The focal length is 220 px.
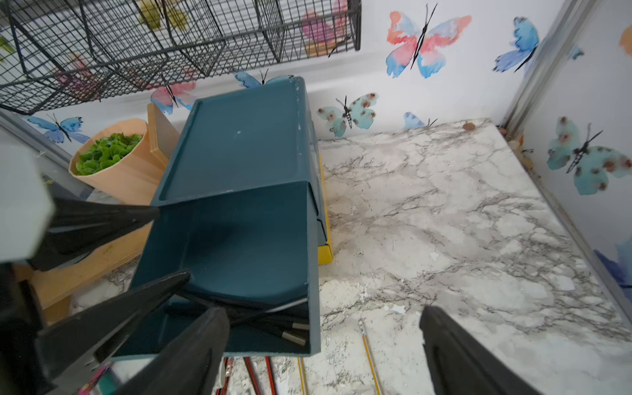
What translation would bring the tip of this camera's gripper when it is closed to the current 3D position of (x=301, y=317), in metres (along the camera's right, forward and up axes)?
(-0.016, 0.123, -0.061)

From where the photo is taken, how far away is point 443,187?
1.492 ft

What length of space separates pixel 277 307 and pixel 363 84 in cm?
45.8

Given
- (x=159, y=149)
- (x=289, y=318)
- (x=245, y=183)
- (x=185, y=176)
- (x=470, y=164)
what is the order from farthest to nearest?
1. (x=470, y=164)
2. (x=159, y=149)
3. (x=185, y=176)
4. (x=245, y=183)
5. (x=289, y=318)

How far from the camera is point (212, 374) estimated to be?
8.5 cm

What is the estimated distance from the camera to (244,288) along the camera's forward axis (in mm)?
250

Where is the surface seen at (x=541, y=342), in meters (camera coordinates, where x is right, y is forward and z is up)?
(0.303, 0.299, -0.184)

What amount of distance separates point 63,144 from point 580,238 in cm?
122.5

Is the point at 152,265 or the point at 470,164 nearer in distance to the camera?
the point at 152,265

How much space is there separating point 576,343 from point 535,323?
0.142ft

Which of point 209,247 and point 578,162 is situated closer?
point 209,247

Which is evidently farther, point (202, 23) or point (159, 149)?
point (202, 23)

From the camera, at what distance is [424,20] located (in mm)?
401

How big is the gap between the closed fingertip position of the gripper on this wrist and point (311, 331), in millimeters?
99

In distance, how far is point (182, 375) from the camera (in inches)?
2.71

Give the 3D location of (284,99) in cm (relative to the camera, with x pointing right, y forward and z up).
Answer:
(-4.7, 31.9, 13.0)

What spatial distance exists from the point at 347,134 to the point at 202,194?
0.441m

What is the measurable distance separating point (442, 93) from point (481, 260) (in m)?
0.344

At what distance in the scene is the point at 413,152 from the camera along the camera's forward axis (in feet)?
1.704

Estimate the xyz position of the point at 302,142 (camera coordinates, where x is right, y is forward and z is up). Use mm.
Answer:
(-18, 261, 59)

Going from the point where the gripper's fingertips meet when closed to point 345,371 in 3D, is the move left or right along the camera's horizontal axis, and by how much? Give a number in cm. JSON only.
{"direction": "right", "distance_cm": 3.9}

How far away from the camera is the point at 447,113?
0.535 metres

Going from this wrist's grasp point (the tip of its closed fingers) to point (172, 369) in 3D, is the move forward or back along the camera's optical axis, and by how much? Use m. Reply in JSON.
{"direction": "back", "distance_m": 0.031}

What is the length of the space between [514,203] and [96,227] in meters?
0.578

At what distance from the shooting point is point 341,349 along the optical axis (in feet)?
1.091

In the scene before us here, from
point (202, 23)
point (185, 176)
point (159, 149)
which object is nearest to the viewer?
point (185, 176)

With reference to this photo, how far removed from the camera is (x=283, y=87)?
338 mm
